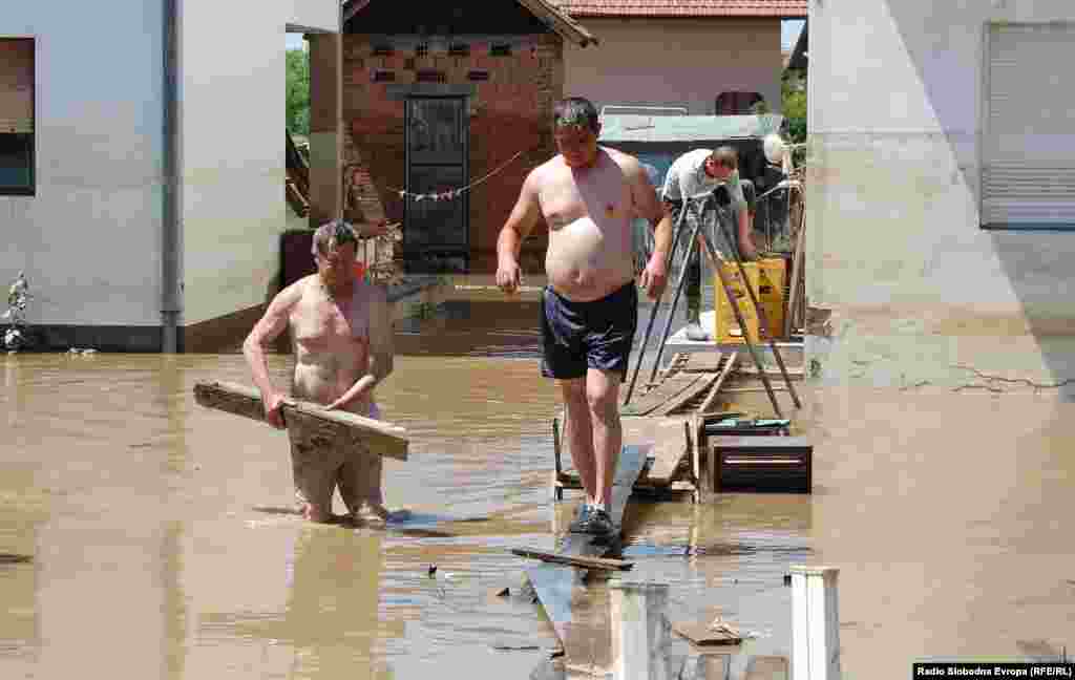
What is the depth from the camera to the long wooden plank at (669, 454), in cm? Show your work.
Opposite edges: (669, 417), (668, 483)
Actual size across the line of sight ~ 36.1 cm
Size in the image = sqrt((669 - 668)**2 + (483 - 417)**2) = 66 px
Focal length ~ 2130 px
Distance from the camera = focal length * actual size / size in the image = 2130 * 36.1 / 66 = 1165.0 cm
